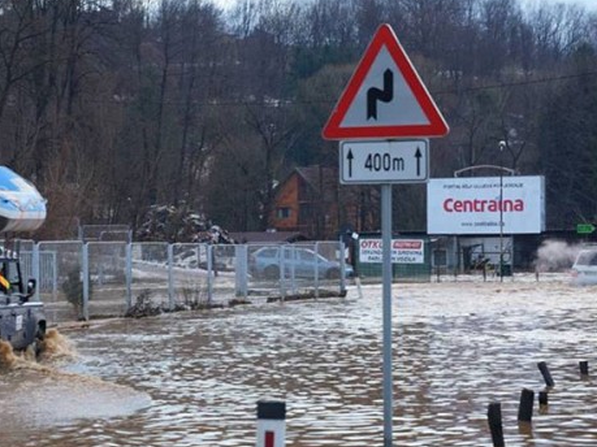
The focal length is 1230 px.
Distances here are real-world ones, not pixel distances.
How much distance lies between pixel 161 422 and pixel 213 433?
1009mm

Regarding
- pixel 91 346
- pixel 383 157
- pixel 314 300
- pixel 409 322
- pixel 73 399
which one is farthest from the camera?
pixel 314 300

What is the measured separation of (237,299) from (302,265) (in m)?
5.07

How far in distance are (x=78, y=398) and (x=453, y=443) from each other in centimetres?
548

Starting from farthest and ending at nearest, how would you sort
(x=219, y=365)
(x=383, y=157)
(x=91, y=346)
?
(x=91, y=346) → (x=219, y=365) → (x=383, y=157)

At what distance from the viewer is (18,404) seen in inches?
558

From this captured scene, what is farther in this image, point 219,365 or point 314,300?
point 314,300

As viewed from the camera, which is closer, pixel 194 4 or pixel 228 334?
pixel 228 334

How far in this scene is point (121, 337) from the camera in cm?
2490

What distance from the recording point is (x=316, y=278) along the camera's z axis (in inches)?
1672

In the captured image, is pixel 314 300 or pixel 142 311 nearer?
pixel 142 311

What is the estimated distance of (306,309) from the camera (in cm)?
3531

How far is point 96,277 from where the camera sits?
3023 centimetres

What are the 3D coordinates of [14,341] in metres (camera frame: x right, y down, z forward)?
(-4.13, 1.71, 17.72)

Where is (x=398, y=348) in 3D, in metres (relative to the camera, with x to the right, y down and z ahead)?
(1.78, 2.23, 21.86)

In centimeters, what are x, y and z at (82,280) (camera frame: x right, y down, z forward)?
(-518, 136, 2930)

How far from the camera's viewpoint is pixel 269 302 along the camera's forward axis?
39643mm

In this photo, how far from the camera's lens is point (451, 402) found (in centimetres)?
1437

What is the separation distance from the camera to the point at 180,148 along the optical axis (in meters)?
79.7

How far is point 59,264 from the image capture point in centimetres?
2930

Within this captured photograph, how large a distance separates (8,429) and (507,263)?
57.4m

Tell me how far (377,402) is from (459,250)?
65.0 m

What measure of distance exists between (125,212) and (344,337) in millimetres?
45919
